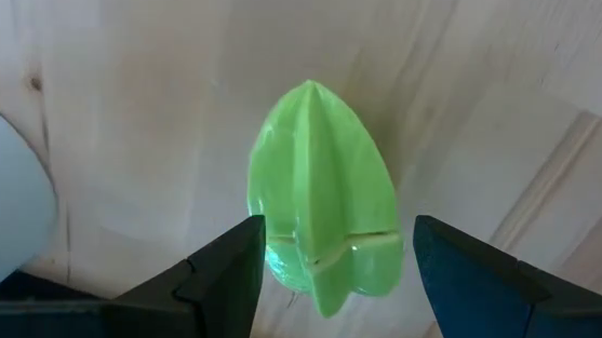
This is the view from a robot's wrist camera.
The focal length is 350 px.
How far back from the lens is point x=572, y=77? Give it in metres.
0.110 meters
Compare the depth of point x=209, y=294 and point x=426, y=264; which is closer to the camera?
Point x=209, y=294
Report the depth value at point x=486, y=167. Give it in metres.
0.131 meters
